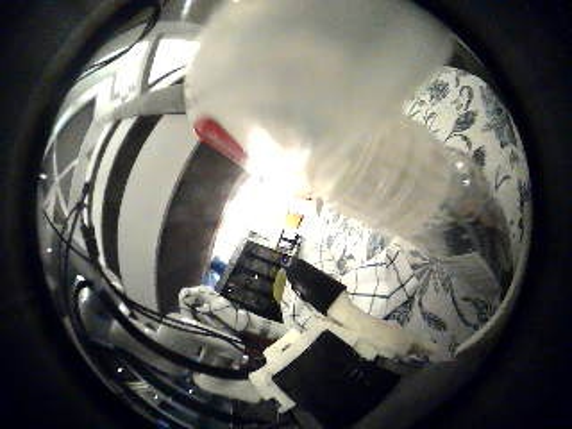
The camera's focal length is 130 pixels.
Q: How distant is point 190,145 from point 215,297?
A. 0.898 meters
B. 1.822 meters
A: B
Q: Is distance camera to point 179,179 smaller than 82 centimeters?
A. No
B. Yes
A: A
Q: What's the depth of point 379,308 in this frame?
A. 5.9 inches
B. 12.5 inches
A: A
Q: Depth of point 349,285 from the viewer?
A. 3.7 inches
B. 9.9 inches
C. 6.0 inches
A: B
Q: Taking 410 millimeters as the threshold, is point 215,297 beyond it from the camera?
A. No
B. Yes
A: B
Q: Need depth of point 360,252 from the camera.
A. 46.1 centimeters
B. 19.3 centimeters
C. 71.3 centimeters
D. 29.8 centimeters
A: D
